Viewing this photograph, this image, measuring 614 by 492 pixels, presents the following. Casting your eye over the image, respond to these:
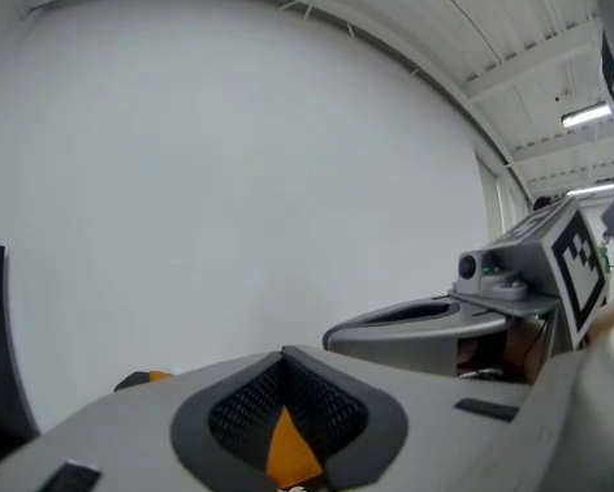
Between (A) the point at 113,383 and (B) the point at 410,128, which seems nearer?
(A) the point at 113,383

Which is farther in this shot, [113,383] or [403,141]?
[403,141]

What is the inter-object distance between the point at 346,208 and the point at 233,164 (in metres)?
0.439

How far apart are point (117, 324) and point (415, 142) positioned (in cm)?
165.1

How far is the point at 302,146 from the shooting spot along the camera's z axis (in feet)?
2.372

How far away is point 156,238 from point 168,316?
9.15 inches

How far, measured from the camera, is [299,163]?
703 millimetres

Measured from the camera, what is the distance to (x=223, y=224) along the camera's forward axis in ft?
1.818

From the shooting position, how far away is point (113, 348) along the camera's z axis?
1.168 feet

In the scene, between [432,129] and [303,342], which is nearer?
[303,342]

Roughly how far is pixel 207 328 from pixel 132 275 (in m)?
0.273

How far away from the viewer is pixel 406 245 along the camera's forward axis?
880 mm

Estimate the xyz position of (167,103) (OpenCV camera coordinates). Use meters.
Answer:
(-0.464, -0.520, 0.499)

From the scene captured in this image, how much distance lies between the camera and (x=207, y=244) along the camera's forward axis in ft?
1.726

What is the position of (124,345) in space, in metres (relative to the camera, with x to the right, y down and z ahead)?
(-0.518, 0.290, 0.374)

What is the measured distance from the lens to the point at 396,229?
0.862m

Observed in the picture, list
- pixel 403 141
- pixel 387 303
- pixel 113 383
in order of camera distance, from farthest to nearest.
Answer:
pixel 403 141 → pixel 387 303 → pixel 113 383

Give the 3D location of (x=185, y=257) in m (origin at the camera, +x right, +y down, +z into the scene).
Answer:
(-0.347, 0.029, 0.493)

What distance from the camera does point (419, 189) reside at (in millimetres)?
1021

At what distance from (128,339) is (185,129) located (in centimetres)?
69.7

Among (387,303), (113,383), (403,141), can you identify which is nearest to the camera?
(113,383)

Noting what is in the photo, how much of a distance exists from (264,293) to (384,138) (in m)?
0.969

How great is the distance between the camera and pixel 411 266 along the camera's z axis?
0.878m
